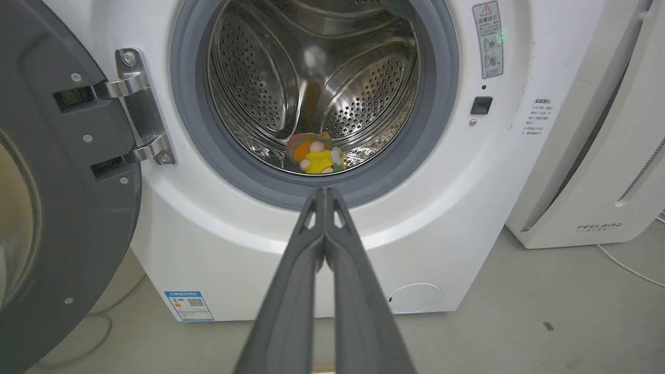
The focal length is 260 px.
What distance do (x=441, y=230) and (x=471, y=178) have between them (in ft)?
0.324

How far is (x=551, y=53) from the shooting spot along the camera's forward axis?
270 millimetres

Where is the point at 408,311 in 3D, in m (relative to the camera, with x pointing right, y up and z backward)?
(0.173, -0.287, -0.550)

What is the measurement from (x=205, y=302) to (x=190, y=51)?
0.451 m

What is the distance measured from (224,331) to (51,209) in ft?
1.420

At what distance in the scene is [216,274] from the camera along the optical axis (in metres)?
0.450

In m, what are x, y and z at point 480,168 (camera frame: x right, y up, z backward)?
(0.215, 0.017, -0.357)

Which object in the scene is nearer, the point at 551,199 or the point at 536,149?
the point at 536,149

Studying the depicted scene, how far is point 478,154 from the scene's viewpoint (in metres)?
0.358

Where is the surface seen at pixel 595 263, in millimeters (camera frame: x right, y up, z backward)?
(774, -241, -694)

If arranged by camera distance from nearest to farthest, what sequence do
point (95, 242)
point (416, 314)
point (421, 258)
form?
point (95, 242) → point (421, 258) → point (416, 314)

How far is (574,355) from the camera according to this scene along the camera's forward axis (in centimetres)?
49.9

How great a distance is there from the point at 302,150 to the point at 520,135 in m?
0.402

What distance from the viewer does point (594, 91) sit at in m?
0.508

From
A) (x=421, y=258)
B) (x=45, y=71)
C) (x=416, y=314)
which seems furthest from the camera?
(x=416, y=314)

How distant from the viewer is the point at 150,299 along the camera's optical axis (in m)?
0.611

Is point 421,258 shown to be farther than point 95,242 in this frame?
Yes

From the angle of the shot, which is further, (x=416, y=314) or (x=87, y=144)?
(x=416, y=314)

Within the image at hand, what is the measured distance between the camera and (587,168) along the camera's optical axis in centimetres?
55.3

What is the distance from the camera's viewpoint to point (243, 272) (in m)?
0.449

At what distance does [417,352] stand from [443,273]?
187 millimetres

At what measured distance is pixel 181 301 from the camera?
49.5 cm

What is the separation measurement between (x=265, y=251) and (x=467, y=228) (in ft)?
1.094
